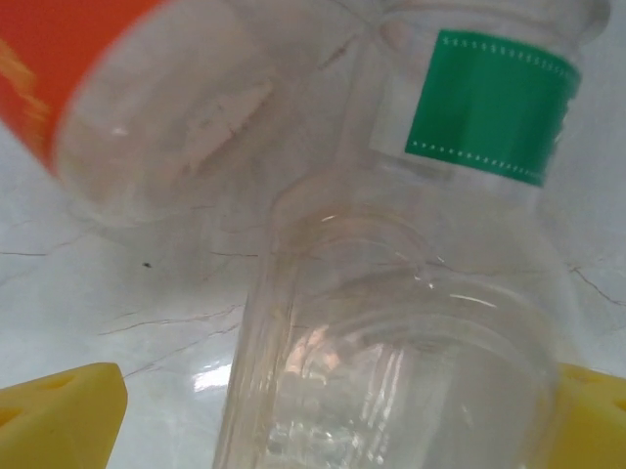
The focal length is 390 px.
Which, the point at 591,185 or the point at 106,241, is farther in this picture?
the point at 106,241

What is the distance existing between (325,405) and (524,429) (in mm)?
56

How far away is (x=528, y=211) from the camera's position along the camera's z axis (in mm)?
104

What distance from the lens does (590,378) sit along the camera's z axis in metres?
0.077

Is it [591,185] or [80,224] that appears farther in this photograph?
[80,224]

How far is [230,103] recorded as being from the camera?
0.106 m

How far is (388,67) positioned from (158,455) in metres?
0.147

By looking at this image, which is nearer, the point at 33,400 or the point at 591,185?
the point at 33,400

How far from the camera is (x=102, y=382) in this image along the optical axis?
0.084 metres

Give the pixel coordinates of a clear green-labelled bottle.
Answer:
[391,372]

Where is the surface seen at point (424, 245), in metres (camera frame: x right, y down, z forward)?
(0.033, 0.003, 0.108)

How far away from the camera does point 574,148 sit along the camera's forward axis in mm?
99

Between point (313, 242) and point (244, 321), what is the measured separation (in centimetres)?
3.4

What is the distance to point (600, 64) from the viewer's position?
95mm

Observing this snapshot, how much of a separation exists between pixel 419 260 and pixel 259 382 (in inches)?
2.49

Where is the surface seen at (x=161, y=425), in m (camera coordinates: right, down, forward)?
(-0.051, 0.066, 0.132)

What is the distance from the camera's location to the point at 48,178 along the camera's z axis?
0.392 ft

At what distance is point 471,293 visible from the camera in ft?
0.358
